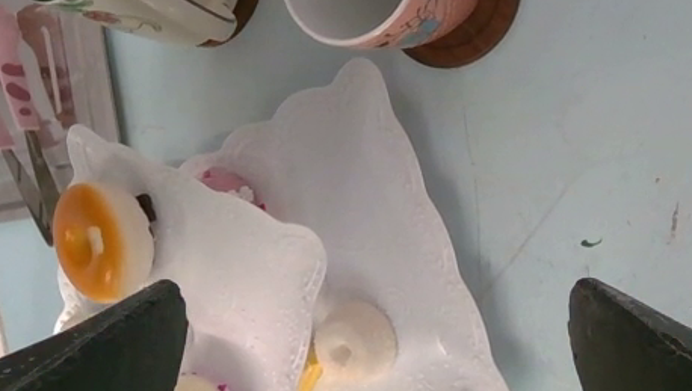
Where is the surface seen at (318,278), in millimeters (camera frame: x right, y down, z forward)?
(-12, 37, 288)

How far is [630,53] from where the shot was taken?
13.62 inches

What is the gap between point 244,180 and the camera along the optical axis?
1.596 feet

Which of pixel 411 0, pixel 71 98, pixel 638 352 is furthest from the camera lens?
pixel 71 98

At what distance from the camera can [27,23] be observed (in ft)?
2.07

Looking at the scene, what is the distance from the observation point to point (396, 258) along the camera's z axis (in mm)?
430

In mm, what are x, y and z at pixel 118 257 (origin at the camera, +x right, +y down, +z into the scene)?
(-120, 33, 349)

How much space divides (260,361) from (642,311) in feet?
0.81

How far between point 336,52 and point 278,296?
0.655ft

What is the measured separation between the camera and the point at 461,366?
1.331ft

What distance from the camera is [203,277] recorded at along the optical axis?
34.8 centimetres

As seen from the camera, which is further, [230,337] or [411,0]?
[230,337]

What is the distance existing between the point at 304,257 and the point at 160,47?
1.033 feet

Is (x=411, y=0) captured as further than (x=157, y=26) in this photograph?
No

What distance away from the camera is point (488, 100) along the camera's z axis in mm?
392

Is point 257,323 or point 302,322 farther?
point 257,323

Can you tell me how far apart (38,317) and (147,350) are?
24.52 inches

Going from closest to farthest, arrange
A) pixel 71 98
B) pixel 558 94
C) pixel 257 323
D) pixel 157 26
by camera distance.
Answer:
pixel 257 323 < pixel 558 94 < pixel 157 26 < pixel 71 98

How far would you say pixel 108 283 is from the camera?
0.35 metres

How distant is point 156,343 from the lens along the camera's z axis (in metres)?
0.13

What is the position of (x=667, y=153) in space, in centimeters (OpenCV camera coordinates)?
(17.3, -2.3, 34.1)

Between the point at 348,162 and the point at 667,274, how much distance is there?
8.13 inches

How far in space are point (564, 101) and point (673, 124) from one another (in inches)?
2.34
